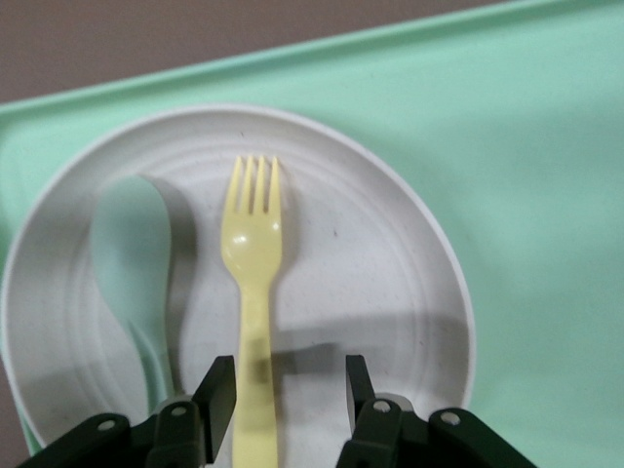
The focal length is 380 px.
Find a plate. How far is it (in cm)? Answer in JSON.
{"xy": [371, 285], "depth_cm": 16.9}
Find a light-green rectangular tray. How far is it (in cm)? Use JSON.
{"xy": [492, 106], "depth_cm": 15.7}
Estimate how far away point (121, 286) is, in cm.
15.7
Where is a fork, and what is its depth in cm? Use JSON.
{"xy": [252, 224], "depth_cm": 15.7}
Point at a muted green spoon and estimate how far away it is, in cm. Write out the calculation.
Pixel: (131, 226)
Edge pixels: (101, 294), (166, 293)
Span in pixels = sqrt((166 - 101)^2 + (294 - 293)^2) = 65 px
Real span: about 2.6 cm
Depth = focal length * real span / span in pixels = 380 * 2.6 / 65 = 15.2 cm
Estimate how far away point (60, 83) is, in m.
0.174
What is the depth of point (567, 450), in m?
0.175
